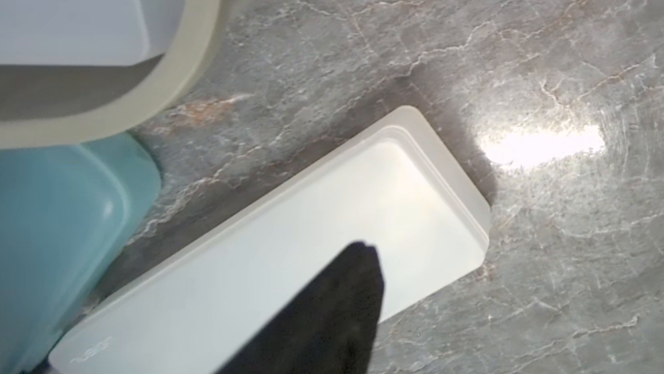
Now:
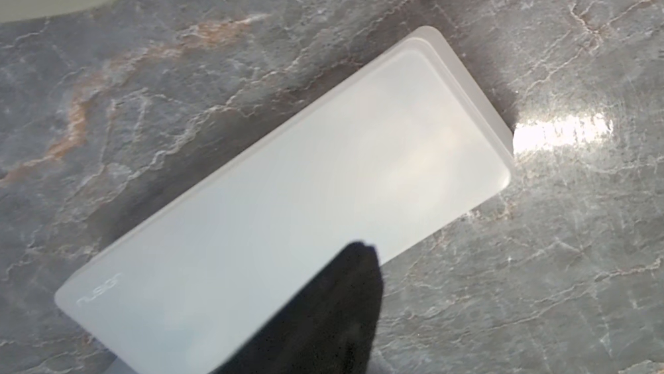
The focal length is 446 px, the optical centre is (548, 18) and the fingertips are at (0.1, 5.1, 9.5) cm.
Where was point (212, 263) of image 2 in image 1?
[200, 330]
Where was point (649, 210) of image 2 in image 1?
[625, 271]
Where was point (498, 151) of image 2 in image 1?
[472, 229]
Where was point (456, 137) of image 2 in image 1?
[431, 216]
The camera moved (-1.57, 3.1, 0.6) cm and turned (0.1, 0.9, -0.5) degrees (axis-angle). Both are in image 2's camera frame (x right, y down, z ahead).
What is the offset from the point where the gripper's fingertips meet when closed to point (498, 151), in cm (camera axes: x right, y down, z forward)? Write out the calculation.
Match in image 1: (472, 229)
Lens distortion: small, but non-square pixels can throw off triangulation
Estimated depth ≈ 17.6 cm
Right of the camera ≈ -2.0 cm
Down from the camera ≈ 4.9 cm
Offset = (right, down, depth) - fingertips = (-2.0, 4.9, 17.6) - (0.1, 5.1, 9.5) = (-2.1, -0.2, 8.1) cm
Would the fingertips close on that exact spot? no
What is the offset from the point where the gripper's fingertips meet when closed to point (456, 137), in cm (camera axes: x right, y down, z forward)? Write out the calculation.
Match in image 1: (431, 216)
Lens distortion: small, but non-square pixels can throw off triangulation
Estimated depth ≈ 17.3 cm
Right of the camera ≈ -3.5 cm
Down from the camera ≈ 4.3 cm
Offset = (right, down, depth) - fingertips = (-3.5, 4.3, 17.3) - (0.1, 5.1, 9.5) = (-3.6, -0.8, 7.8) cm
Would the fingertips close on that exact spot? no
